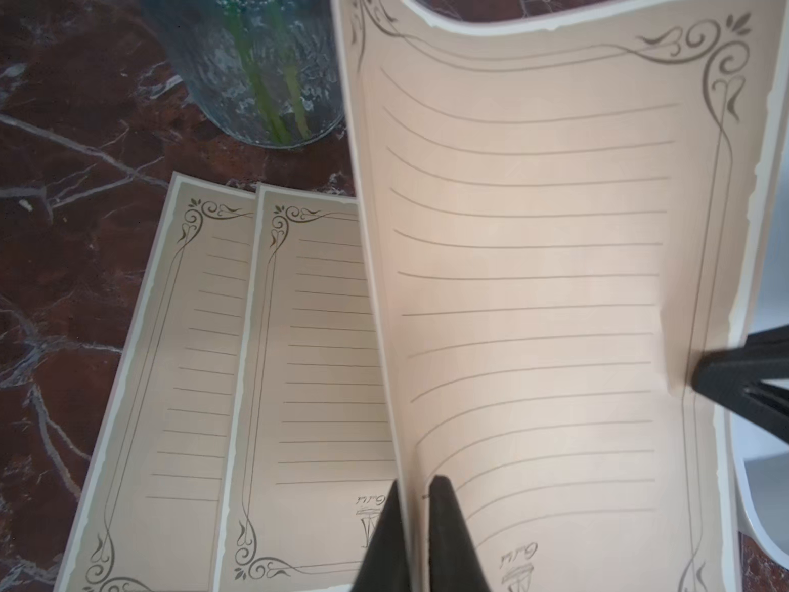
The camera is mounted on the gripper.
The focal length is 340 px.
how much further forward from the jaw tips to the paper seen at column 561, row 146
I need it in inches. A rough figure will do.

3 in

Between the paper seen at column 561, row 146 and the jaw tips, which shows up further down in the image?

The jaw tips

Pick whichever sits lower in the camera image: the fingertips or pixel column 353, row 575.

Pixel column 353, row 575

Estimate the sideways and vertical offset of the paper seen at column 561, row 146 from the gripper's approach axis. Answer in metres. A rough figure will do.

Right by 0.05 m and up by 0.08 m

